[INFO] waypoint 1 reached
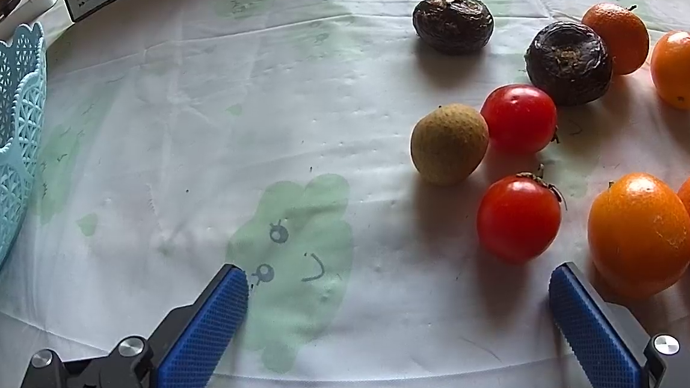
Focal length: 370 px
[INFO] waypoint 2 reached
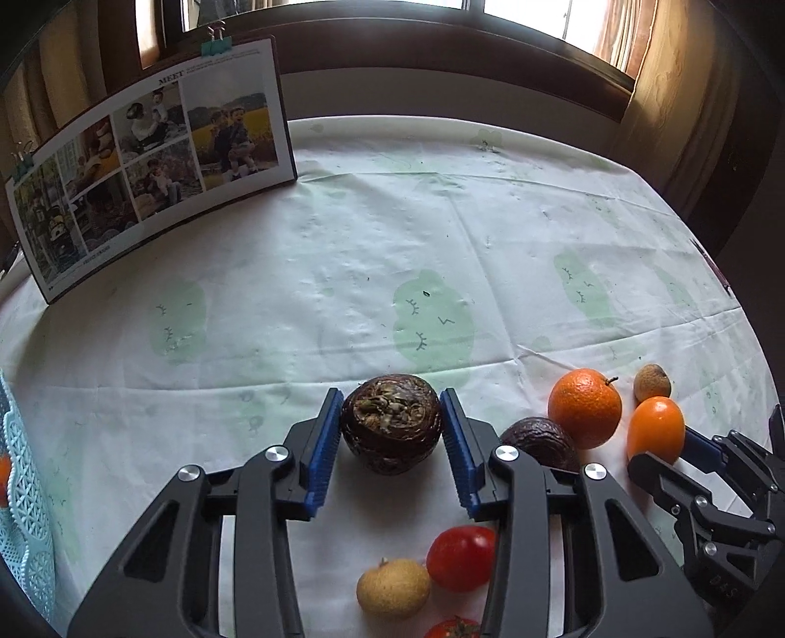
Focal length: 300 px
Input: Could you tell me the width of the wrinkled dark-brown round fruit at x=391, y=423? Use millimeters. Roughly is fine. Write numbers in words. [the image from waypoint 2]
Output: thirty-nine millimetres
